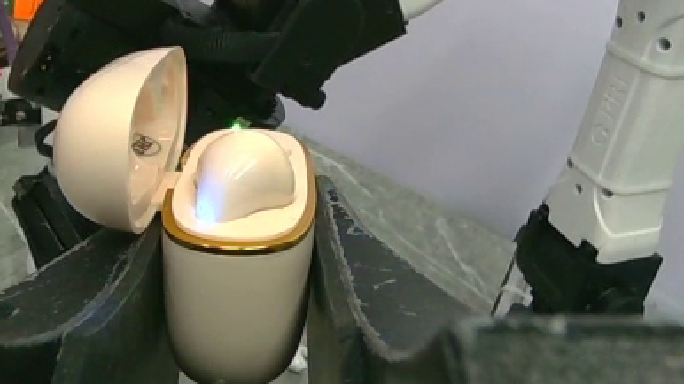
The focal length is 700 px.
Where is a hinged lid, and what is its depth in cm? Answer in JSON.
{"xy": [117, 137], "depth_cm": 9.6}
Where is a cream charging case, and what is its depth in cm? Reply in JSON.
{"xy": [236, 211], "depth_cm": 9.8}
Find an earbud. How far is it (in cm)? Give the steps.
Location: (243, 172)
Endpoints: (197, 185), (289, 160)
Span in pixels = √((289 - 197)² + (185 - 160)²) = 95 px
Real span ≈ 1.4 cm
Depth = focal length × real span / span in pixels = 700 × 1.4 / 95 = 10.3 cm
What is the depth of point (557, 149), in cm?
76.8
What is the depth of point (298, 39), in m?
0.29
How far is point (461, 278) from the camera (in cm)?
66.1
